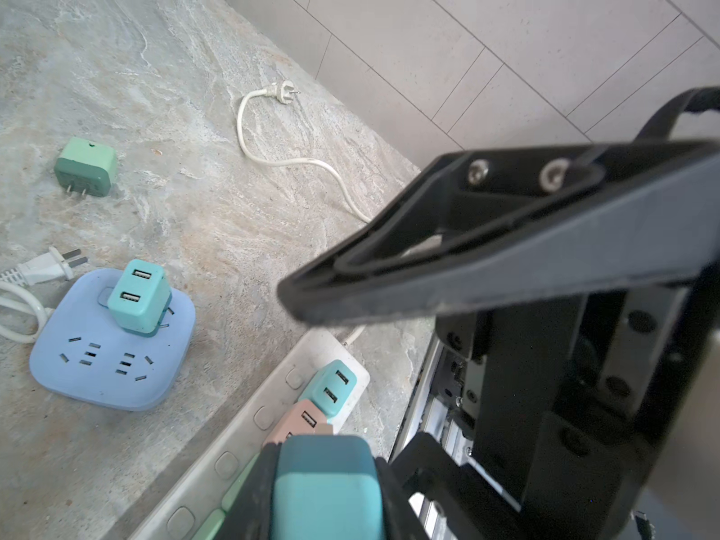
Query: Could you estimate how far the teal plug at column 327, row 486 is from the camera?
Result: approximately 7.1 centimetres
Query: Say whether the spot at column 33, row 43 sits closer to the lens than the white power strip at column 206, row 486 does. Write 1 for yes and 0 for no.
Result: 0
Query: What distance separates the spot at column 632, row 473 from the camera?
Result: approximately 9.0 centimetres
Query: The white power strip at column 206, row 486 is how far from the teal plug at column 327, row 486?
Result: approximately 19.3 centimetres
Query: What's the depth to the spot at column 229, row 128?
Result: approximately 41.1 centimetres
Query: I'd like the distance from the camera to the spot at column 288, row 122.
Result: approximately 47.7 centimetres
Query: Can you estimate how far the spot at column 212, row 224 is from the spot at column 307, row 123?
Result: approximately 25.7 centimetres
